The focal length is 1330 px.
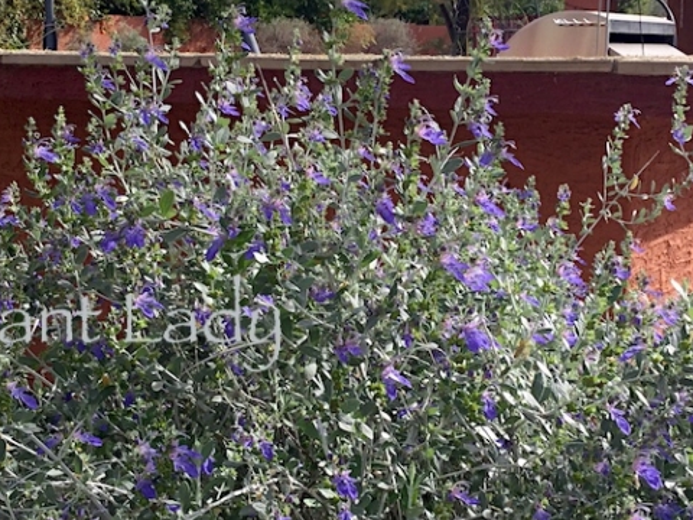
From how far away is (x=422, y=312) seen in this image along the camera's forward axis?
68.2 inches

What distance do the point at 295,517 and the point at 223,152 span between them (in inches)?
23.5

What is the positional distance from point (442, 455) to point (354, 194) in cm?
42

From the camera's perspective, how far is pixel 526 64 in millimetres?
3092

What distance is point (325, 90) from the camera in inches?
82.5

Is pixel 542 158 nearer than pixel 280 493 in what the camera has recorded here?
No

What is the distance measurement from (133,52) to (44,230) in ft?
1.52

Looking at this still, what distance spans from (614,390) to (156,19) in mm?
1083

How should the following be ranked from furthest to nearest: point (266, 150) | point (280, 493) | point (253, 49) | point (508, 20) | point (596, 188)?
point (508, 20) → point (596, 188) → point (253, 49) → point (266, 150) → point (280, 493)

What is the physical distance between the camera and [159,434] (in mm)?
1694

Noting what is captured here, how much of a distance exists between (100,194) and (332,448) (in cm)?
52

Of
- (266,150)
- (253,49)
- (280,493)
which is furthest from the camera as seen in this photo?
(253,49)

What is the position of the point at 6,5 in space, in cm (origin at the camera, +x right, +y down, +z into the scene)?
(-246, -184, 968)

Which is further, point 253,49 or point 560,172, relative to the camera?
point 560,172

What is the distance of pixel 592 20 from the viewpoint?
13.6 feet

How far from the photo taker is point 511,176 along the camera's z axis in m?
3.38

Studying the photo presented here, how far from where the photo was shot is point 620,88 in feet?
9.82

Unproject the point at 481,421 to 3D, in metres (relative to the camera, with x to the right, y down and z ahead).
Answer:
(0.17, 0.21, 1.71)

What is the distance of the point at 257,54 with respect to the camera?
311cm

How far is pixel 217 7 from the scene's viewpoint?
1663 centimetres

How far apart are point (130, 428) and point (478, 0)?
21.9m

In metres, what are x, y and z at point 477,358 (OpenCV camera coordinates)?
(0.17, 0.13, 1.71)
